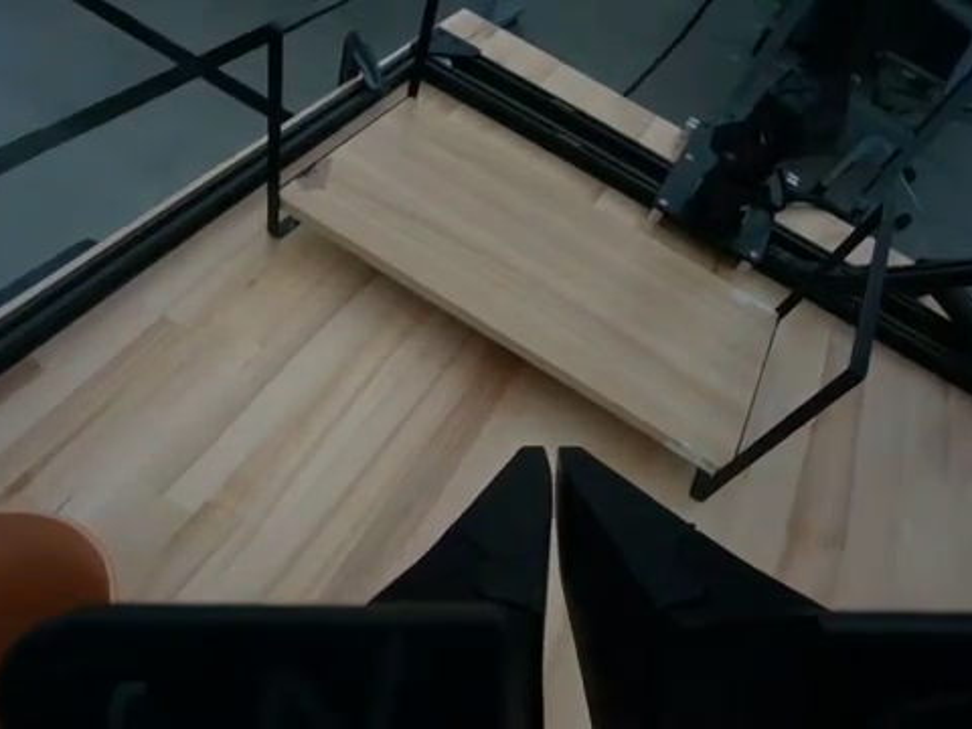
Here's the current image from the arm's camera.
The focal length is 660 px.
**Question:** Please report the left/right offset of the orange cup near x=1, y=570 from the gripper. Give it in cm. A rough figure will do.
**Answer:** 22cm left.

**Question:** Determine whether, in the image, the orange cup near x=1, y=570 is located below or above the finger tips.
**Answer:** Below.

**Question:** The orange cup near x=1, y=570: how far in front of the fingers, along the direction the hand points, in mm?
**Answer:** Approximately 128mm.

